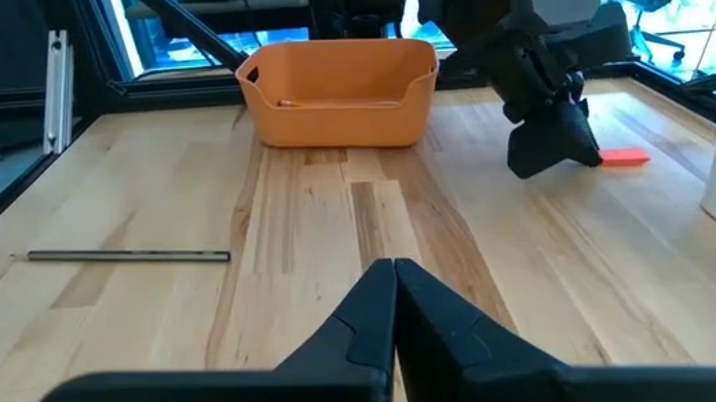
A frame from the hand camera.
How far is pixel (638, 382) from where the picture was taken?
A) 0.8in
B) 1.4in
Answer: B)
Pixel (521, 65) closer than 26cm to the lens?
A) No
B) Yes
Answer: A)
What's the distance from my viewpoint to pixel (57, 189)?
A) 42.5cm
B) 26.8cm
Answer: A)
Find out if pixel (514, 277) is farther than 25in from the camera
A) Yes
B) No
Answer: B)
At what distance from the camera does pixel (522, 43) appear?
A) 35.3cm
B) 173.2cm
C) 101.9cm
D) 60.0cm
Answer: A)
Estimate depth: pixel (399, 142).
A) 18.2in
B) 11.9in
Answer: A)
